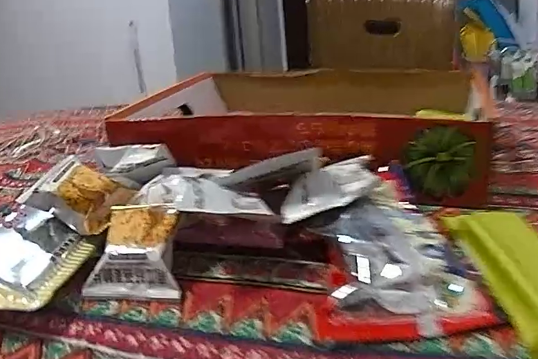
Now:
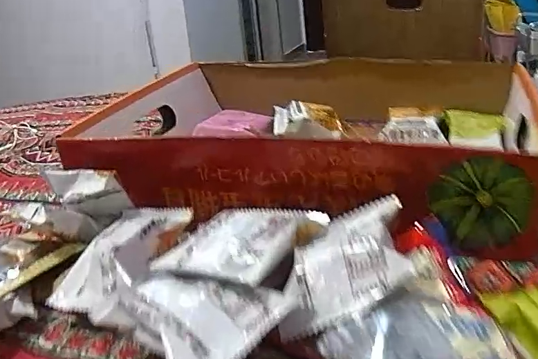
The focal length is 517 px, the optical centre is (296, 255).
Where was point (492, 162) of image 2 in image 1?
[447, 129]
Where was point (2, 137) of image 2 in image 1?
[27, 136]
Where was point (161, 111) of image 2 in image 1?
[181, 109]
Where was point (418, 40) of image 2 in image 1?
[395, 63]
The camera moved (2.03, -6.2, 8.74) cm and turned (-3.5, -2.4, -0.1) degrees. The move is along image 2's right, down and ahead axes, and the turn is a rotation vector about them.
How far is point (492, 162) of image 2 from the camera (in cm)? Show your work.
In image 1: (447, 129)
Lens distortion: too large to triangulate
Depth by eye ~ 24.5 cm
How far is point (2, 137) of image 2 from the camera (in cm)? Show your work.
In image 1: (27, 136)
Lens distortion: too large to triangulate
Depth by eye ~ 61.5 cm
